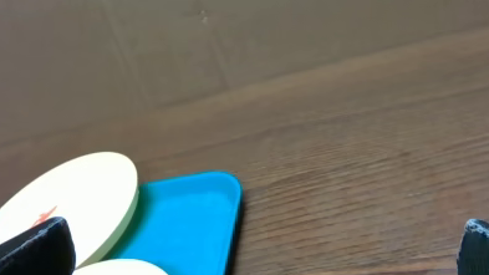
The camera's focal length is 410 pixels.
Report fingertip-to-tray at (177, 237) range. Answer in a sentence.
The tray is located 31.3 cm from the end effector's fingertips.
